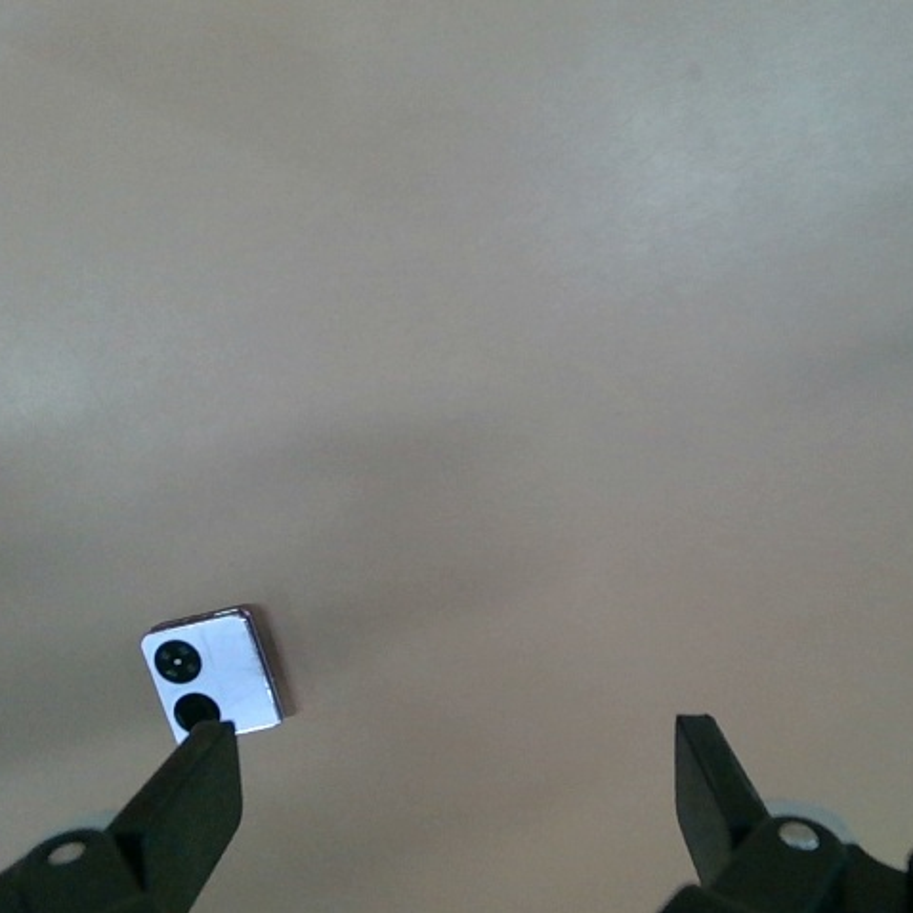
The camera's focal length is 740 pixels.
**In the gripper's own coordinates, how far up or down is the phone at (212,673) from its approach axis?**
down by 11.8cm

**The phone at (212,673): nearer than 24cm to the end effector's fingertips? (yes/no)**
no

